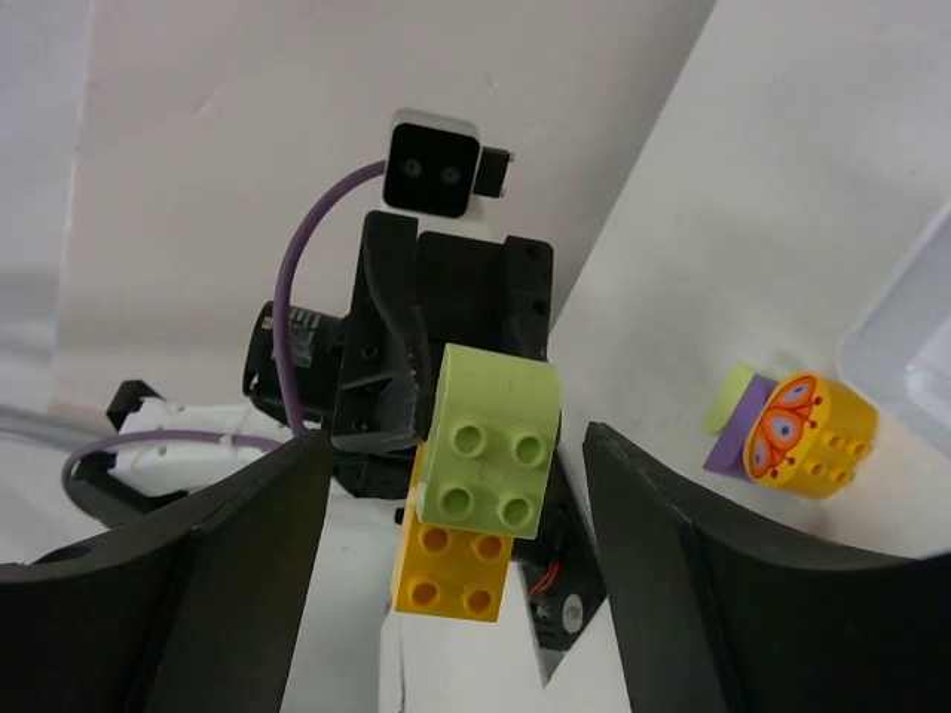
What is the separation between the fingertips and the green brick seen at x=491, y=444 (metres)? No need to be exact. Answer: 0.01 metres
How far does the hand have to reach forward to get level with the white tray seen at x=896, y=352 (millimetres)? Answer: 91 millimetres
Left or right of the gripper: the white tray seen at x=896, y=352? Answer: right
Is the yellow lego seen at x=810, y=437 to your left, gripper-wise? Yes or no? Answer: no
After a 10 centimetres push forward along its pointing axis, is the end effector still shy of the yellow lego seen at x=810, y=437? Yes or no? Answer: no
